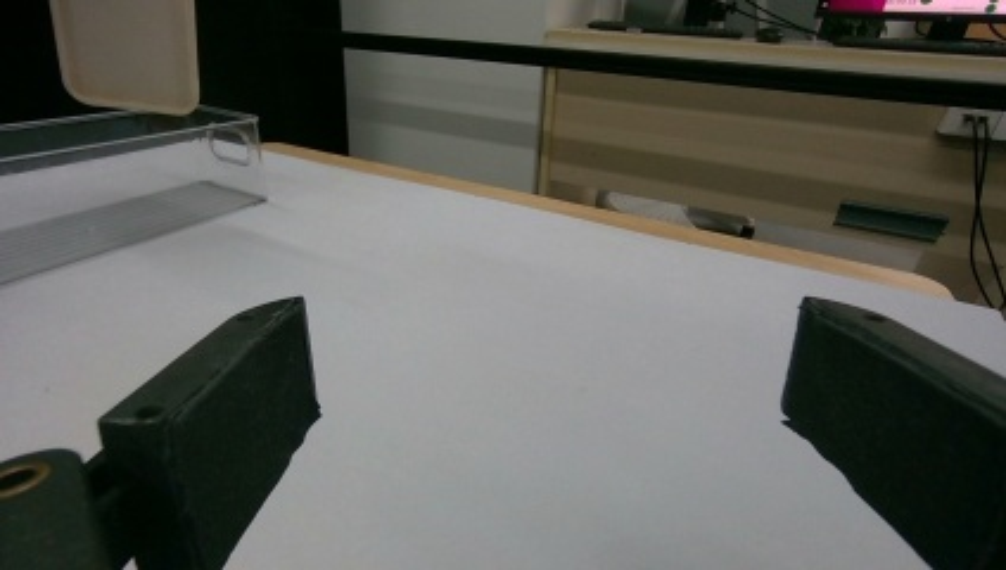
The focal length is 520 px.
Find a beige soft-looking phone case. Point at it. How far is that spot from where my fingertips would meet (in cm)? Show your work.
Where the fingertips would meet: at (542, 314), depth ≈ 11.2 cm
Beige soft-looking phone case: at (124, 39), depth ≈ 34.3 cm
Ahead = object depth - fingertip depth = 34.3 - 11.2 = 23.1 cm
Right of the fingertips ≈ -26.1 cm
Down from the fingertips ≈ -17.1 cm
Distance = sqrt(ahead^2 + right^2 + down^2) = sqrt(23.1^2 + (-26.1)^2 + (-17.1)^2) = 38.8 cm
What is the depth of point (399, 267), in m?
0.359
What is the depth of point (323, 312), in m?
0.303
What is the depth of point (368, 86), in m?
1.727
